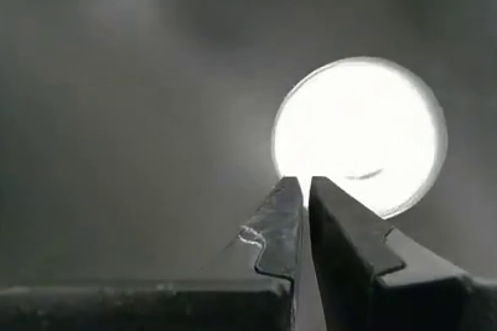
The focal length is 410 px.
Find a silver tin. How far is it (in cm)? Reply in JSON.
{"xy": [360, 151], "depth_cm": 23.9}
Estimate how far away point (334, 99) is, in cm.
24.8
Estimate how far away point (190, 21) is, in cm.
28.1
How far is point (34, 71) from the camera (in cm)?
30.3
